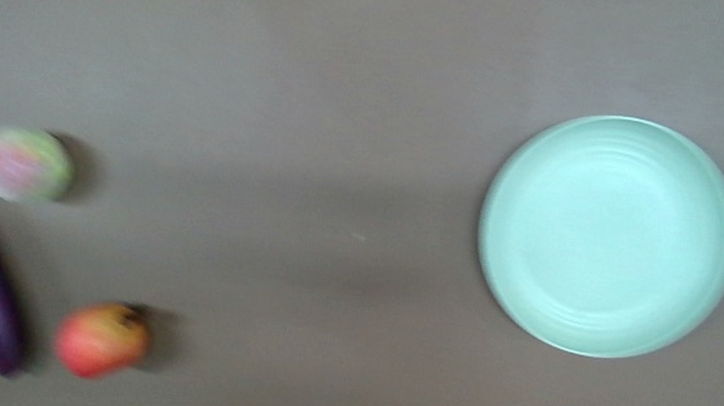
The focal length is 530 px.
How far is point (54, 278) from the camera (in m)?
0.601
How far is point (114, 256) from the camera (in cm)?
58.7
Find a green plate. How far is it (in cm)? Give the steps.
Position in the image: (610, 229)
Opposite edges: (609, 116), (609, 357)
Apparent size = 357 − 116 = 241 px
True size ≈ 22.7 cm
Depth = focal length × true size ÷ apparent size = 530 × 22.7 ÷ 241 = 49.9 cm
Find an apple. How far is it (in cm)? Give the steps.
Position in the image: (102, 339)
Opposite edges: (90, 307), (112, 371)
Apparent size = √((112 − 90)² + (371 − 307)²) = 68 px
True size ≈ 7.0 cm
Depth = focal length × true size ÷ apparent size = 530 × 7.0 ÷ 68 = 54.6 cm
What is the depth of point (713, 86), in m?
0.480
